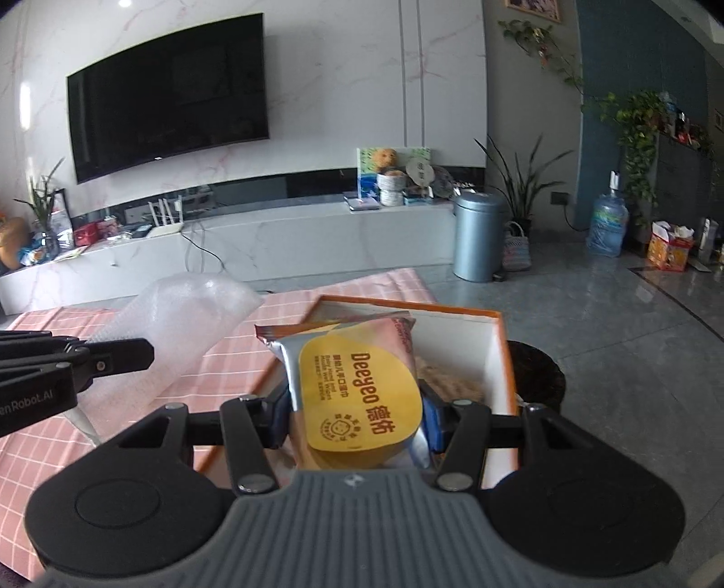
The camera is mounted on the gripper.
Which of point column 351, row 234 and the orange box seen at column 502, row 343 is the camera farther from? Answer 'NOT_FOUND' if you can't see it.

Point column 351, row 234.

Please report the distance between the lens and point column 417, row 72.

147 centimeters.

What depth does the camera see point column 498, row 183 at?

182 centimeters.

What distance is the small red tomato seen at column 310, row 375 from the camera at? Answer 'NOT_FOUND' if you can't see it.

NOT_FOUND

